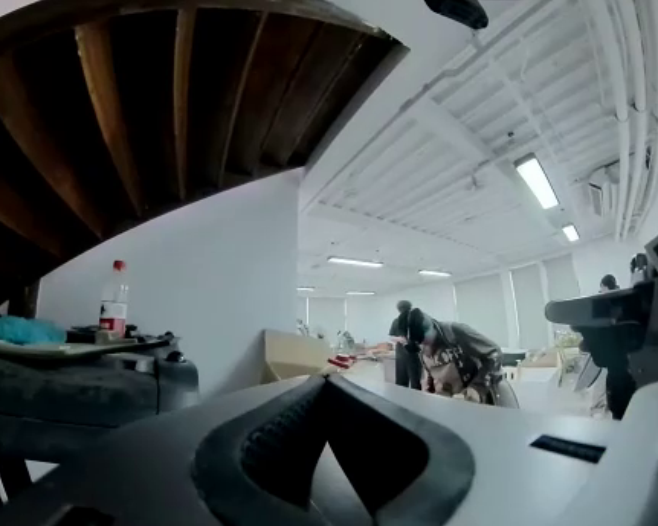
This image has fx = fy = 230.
Q1. what is distance of the spot at [393, 179] to the camera
A1. 2.29 metres.

Q2. what is distance of the spot at [379, 304] to the camera
A2. 6.00 metres.

Q3. what is distance of the spot at [257, 64] to the camera
A3. 0.80 metres.

